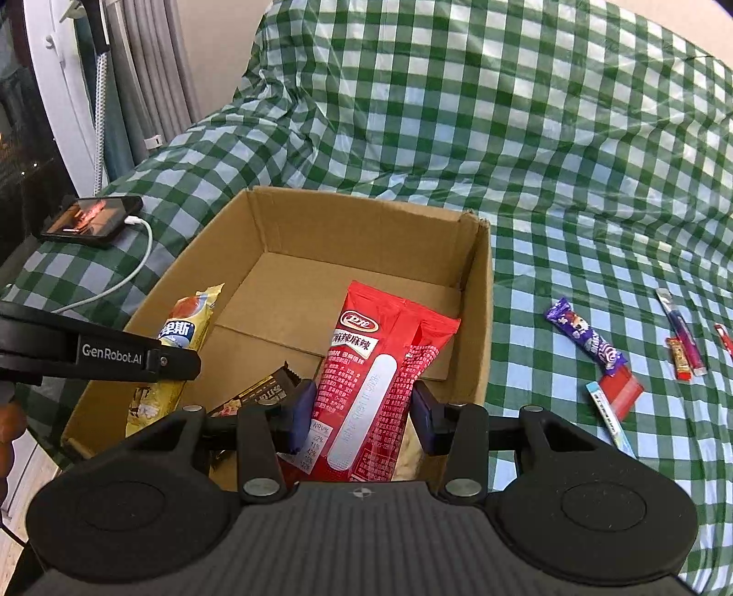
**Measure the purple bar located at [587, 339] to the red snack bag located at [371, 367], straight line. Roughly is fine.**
33 cm.

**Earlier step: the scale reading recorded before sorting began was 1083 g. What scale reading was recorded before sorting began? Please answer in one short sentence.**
The recorded scale reading was 1083 g.

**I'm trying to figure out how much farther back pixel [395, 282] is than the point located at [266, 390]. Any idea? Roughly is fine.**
11 cm.

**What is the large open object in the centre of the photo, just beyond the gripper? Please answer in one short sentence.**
It is an open brown cardboard box.

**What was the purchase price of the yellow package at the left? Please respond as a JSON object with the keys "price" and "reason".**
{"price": null, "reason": "The purchase price cannot be determined from the photo."}

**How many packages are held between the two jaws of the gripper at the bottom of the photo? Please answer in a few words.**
One package.

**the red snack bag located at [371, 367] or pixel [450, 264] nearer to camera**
The red snack bag located at [371, 367].

